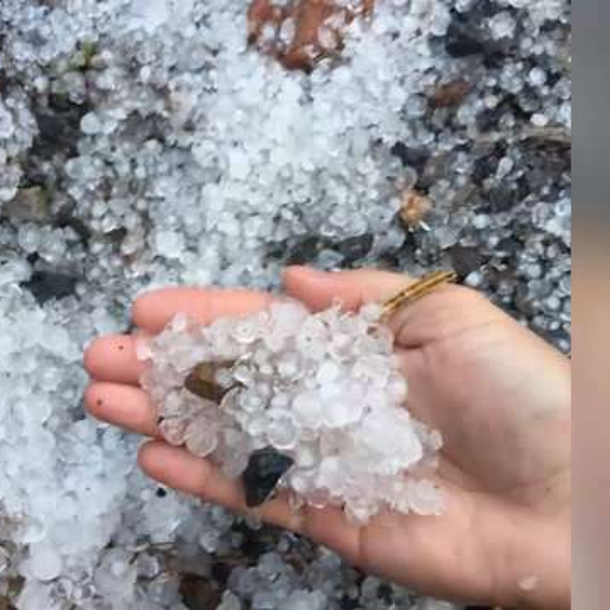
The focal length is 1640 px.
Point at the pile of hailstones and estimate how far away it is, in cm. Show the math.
Pixel: (295, 409)
Endpoints: (143, 344), (434, 466)
Size in pixels = sqrt((434 - 143)^2 + (466 - 344)^2) = 316 px
Real size ≈ 9.0 cm
Distance = focal length * real size / size in pixels = 1640 * 9.0 / 316 = 46.7 cm
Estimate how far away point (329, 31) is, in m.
0.48
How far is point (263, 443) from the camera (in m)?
0.47
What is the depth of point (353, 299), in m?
0.48
